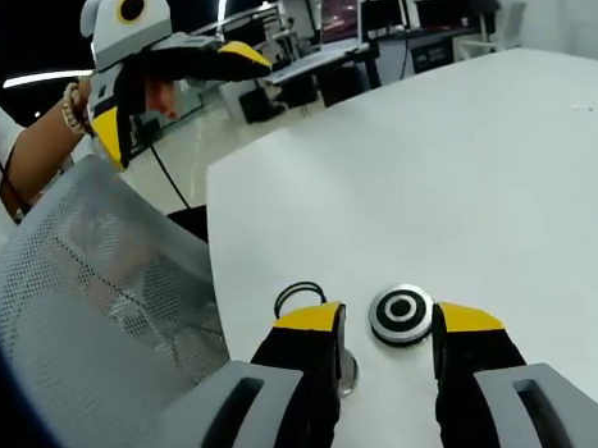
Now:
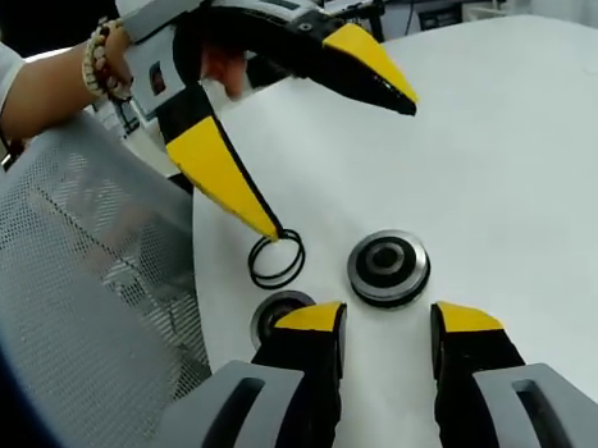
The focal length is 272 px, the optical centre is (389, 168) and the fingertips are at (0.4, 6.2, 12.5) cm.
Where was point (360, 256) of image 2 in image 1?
[379, 305]
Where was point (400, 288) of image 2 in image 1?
[413, 331]
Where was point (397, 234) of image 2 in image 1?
[410, 287]
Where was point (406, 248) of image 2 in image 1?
[418, 300]
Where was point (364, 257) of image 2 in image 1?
[383, 307]
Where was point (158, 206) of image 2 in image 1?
[162, 245]
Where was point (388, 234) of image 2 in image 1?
[402, 288]
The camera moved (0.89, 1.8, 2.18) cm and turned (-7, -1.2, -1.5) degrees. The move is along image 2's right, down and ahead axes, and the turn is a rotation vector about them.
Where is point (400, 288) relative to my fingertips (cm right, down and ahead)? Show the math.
Same point in image 1: (413, 331)
Lens distortion: too large to triangulate
Depth ≈ 11.7 cm
Right of the camera ≈ 0.5 cm
Down from the camera ≈ 5.5 cm
Offset = (right, down, depth) − fingertips = (0.5, 5.5, 11.7) − (0.4, 6.2, 12.5) = (0.1, -0.7, -0.8) cm
Would the fingertips close on that exact spot? yes
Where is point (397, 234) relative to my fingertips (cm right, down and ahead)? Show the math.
Same point in image 1: (410, 287)
Lens distortion: too large to triangulate
Depth ≈ 14.1 cm
Right of the camera = (x − centre x) × depth / focal length = (397 − 389) × 14.1 / 272 = 0.4 cm
Down from the camera = (y − centre y) × depth / focal length = (234 − 168) × 14.1 / 272 = 3.4 cm
Offset = (right, down, depth) − fingertips = (0.4, 3.4, 14.1) − (0.4, 6.2, 12.5) = (0.0, -2.8, 1.6) cm
Would the fingertips close on that exact spot? no
